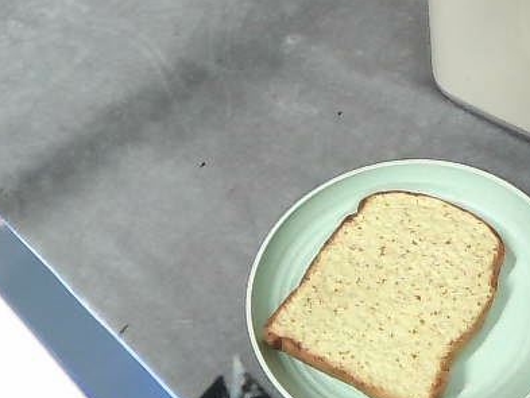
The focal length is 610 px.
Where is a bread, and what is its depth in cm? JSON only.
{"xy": [397, 289], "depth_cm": 38.2}
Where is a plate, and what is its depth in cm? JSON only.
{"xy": [514, 355], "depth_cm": 35.9}
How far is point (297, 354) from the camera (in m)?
0.386
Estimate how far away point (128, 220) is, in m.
0.513
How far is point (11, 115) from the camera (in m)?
0.633
